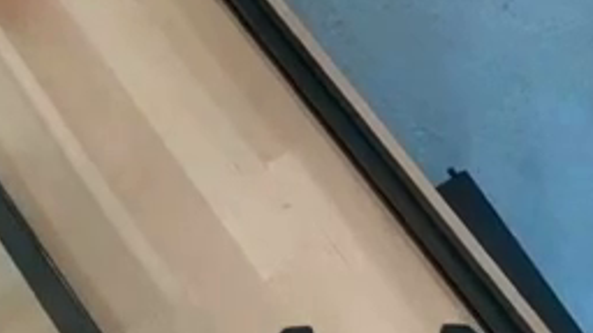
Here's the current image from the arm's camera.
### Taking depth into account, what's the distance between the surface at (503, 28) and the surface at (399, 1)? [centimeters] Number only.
23

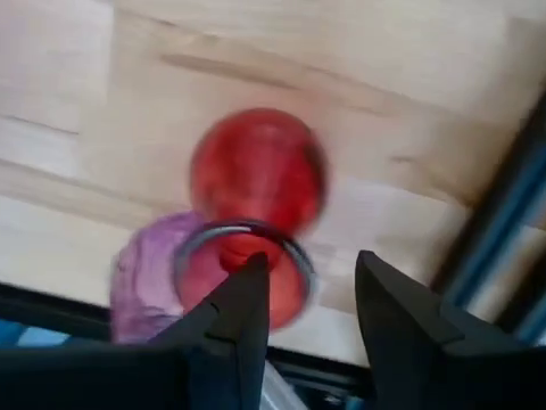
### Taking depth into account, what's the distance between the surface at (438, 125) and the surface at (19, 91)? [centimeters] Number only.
21

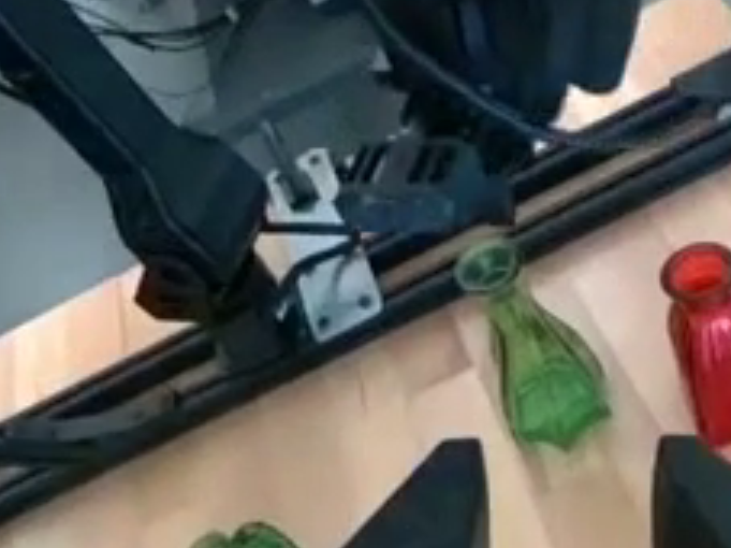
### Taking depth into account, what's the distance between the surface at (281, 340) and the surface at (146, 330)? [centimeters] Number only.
13

